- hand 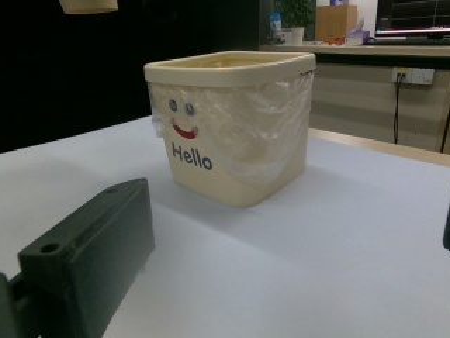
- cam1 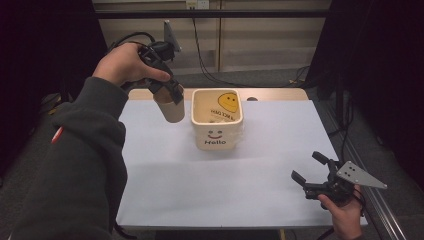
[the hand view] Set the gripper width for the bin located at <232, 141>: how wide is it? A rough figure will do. Around 7 in.
